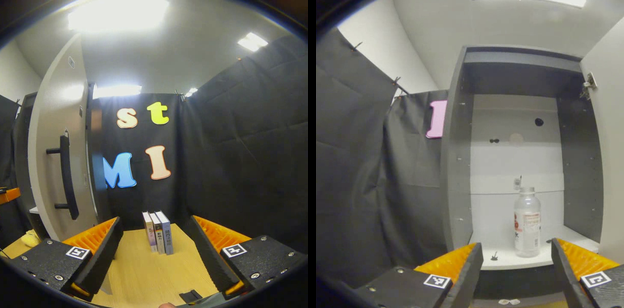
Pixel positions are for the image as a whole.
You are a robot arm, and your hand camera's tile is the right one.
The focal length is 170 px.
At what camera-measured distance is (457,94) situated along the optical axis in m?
0.10

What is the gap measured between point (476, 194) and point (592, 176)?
116 mm

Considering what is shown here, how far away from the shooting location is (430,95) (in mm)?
352

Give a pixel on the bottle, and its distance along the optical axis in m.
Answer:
[527,222], 0.085 m

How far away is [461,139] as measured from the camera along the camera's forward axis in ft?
0.41

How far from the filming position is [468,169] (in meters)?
0.16

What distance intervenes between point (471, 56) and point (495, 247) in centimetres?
17.6

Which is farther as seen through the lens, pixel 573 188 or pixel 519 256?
pixel 573 188

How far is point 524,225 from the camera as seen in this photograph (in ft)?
0.28

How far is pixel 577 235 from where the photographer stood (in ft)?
0.35

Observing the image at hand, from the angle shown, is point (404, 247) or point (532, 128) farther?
point (404, 247)

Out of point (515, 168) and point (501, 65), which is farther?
point (515, 168)

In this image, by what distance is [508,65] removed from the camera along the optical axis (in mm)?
114

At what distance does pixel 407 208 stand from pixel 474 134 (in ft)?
0.70

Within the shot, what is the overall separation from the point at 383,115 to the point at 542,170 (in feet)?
0.94

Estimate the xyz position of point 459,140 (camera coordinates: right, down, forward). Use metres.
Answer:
(-0.008, -0.011, 0.118)

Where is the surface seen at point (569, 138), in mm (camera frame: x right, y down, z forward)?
(100, -19, 143)

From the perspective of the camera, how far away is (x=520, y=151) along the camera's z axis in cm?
17.2
